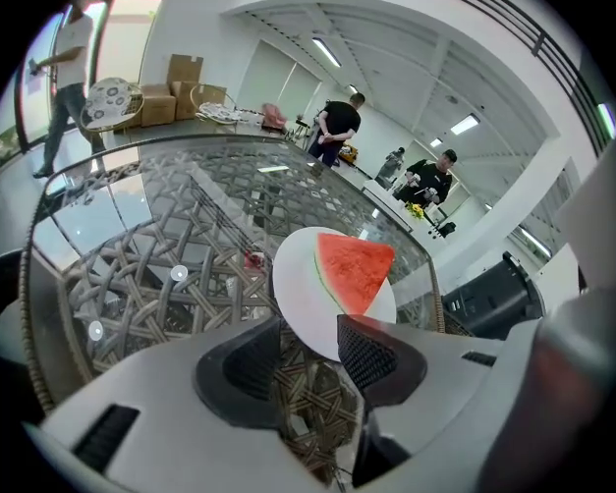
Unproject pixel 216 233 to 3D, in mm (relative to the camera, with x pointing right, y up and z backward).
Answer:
(-89, 13, -131)

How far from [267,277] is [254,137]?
15.34 inches

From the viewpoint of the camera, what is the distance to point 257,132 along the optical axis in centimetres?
303.3

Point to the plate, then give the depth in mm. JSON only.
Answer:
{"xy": [297, 294], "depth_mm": 127}

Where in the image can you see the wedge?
(353,271)

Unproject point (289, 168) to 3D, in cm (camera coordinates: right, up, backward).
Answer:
(-4.1, 17.1, -30.0)

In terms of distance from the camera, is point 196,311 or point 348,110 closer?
point 196,311

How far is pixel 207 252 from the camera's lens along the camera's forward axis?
0.114m

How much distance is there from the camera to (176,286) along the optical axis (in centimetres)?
8.6

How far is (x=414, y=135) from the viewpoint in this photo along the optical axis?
11.236 feet

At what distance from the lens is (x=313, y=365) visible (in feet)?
0.315

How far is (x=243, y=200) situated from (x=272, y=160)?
170mm

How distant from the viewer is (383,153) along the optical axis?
416.1 cm

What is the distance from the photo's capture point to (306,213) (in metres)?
0.223

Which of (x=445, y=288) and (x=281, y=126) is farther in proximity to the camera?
(x=281, y=126)

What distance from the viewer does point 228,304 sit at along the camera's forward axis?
0.098m

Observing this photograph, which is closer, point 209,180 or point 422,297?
point 209,180

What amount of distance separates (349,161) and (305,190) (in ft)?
17.826

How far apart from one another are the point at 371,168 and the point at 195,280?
18.834 ft
